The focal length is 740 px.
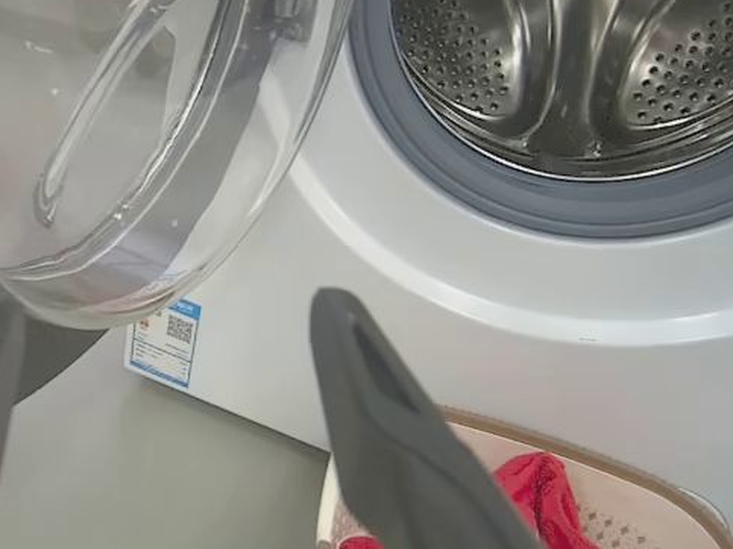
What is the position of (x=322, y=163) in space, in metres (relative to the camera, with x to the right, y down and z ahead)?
(-0.035, -0.092, 0.621)

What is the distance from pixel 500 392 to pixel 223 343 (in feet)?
0.836

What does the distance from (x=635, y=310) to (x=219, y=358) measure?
0.366m

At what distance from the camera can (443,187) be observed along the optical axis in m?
0.613

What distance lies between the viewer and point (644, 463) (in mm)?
679

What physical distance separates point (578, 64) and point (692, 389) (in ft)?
1.265

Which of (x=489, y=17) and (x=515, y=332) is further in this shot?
(x=489, y=17)

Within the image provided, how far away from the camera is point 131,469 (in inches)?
27.32

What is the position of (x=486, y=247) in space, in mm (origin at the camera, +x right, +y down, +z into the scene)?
(92, -21, 630)

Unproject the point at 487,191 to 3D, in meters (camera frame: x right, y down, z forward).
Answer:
(0.090, -0.064, 0.607)

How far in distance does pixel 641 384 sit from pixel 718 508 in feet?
0.446

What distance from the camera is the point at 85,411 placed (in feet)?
2.401

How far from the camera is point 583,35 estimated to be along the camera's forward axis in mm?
852

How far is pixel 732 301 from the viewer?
1.978ft

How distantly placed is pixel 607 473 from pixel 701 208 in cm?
23.1

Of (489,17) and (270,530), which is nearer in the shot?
(270,530)

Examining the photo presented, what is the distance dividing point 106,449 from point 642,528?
1.542ft

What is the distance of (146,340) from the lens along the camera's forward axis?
2.462 ft

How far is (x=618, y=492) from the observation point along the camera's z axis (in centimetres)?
67.2

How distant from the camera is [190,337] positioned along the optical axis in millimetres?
735
